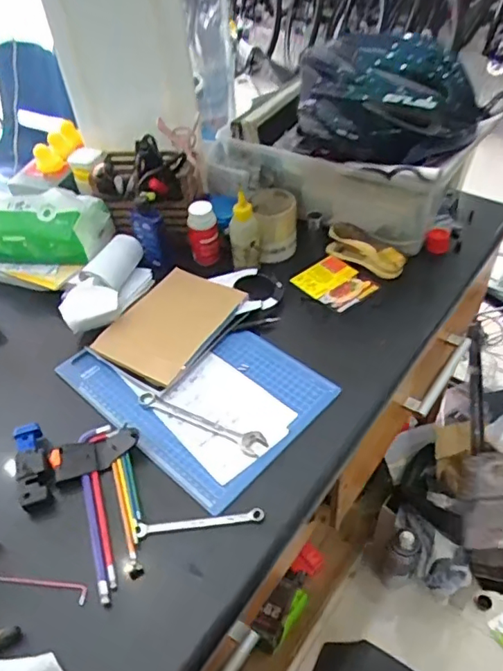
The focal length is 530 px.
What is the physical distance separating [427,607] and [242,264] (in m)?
0.955

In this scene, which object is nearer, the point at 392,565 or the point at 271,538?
the point at 271,538

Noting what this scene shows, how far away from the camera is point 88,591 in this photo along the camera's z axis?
523 mm

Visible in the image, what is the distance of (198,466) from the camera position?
0.608 meters

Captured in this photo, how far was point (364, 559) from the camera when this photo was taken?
1310 mm

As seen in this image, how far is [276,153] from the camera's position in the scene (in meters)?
0.834

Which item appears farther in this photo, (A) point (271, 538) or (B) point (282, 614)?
(B) point (282, 614)

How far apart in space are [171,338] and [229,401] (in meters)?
0.128

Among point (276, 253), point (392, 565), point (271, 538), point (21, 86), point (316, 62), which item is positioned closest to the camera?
point (271, 538)

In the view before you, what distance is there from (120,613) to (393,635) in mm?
960

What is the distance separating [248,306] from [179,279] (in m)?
0.113

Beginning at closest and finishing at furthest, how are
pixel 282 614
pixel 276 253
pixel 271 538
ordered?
1. pixel 271 538
2. pixel 276 253
3. pixel 282 614

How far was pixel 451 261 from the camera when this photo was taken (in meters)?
0.876

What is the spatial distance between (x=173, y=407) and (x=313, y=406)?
174mm

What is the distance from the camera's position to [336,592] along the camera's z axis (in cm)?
130.1

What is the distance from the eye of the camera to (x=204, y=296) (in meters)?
0.775

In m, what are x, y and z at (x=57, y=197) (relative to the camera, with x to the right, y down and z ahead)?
(-0.293, -0.209, 0.807)

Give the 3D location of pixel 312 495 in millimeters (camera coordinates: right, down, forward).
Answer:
(67, 175, 587)

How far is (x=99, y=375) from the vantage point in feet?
2.350

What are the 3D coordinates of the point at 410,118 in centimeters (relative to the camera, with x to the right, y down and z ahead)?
(21.6, -29.6, 72.8)

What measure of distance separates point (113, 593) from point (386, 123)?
664 mm

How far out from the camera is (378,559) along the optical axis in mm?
1293

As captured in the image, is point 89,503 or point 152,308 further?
point 152,308
